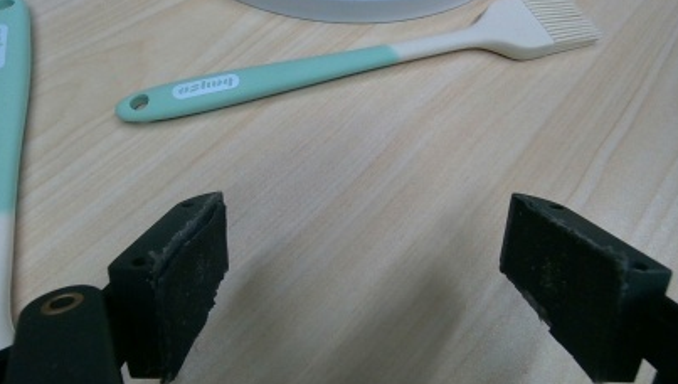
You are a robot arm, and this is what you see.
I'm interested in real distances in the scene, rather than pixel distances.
The direct distance between the spot at (199, 68) and the spot at (231, 371) works out to 4.5 inches.
The spot at (391, 78) has a depth from the camera of 5.9 inches.
Comparing the spot at (199, 68) and the spot at (162, 295), the more distant object is the spot at (199, 68).
The distance from the camera to the spot at (231, 371) comes out to 4.0 inches.
